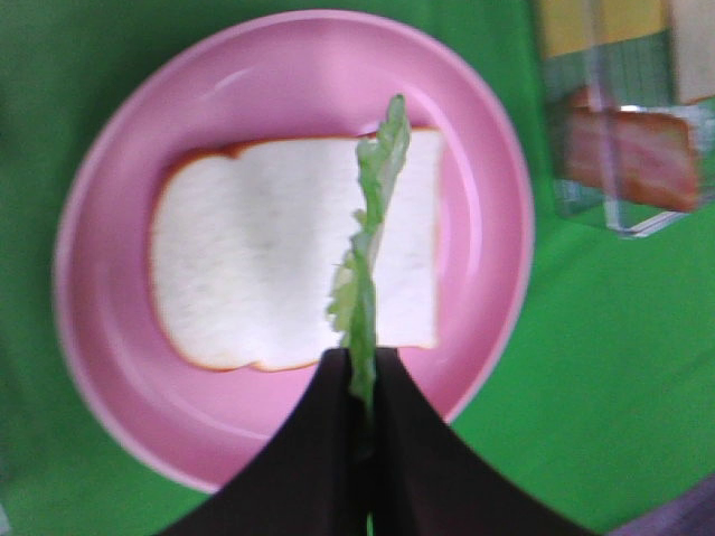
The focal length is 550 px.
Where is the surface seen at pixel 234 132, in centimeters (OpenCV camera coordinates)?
(-5.3, -5.9, 23.7)

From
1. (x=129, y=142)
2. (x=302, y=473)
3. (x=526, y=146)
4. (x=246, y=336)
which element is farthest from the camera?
(x=526, y=146)

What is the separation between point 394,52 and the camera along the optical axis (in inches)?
9.52

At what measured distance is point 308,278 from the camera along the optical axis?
0.240 metres

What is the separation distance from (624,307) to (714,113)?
13.2cm

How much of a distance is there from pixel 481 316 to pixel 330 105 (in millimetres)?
132

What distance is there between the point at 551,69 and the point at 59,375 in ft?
0.924

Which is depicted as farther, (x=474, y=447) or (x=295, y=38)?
(x=474, y=447)

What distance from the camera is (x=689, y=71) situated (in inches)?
12.64

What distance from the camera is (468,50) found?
28.2 cm

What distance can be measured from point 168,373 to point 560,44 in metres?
0.256

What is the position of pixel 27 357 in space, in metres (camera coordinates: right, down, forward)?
(-0.133, 0.036, 0.227)

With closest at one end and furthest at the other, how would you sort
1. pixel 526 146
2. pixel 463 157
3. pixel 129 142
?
pixel 129 142
pixel 463 157
pixel 526 146

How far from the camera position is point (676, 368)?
38.0 centimetres

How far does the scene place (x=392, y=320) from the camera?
26.2 centimetres

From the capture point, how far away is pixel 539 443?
34.3cm

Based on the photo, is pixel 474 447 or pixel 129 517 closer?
pixel 129 517

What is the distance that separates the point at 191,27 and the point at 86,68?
4.6cm

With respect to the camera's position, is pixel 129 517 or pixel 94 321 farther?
pixel 129 517

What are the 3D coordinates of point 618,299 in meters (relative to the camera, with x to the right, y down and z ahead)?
(0.163, 0.019, 0.350)

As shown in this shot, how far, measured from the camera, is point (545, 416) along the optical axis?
0.341 meters

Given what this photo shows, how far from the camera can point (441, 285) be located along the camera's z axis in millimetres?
285

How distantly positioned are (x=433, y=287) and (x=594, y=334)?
0.138 meters
